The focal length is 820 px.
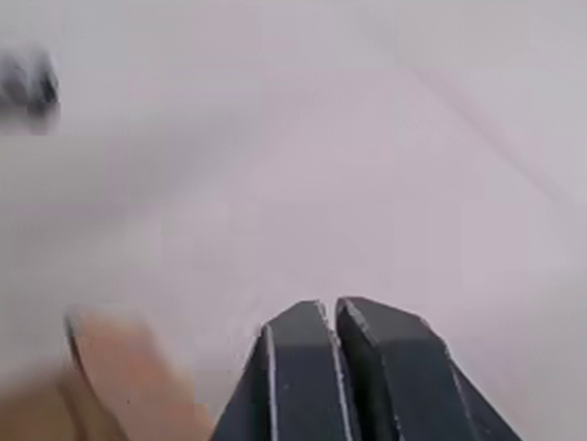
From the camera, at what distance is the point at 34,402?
0.149 meters

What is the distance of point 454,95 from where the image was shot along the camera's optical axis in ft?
1.078

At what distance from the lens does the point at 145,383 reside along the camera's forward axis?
153 millimetres

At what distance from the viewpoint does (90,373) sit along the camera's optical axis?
15.3cm

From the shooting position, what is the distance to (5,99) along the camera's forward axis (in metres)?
0.192

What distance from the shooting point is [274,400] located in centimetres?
7.0

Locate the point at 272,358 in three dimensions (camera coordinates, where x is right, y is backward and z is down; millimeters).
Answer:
(-2, -75, 13)

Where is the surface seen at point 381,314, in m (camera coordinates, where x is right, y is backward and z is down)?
(0.009, -0.084, 0.010)

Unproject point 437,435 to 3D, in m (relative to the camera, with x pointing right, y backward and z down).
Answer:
(0.012, -0.067, 0.018)

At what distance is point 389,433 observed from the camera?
6.8 cm

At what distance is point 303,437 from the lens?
0.066 metres

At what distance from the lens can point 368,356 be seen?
7.7 centimetres
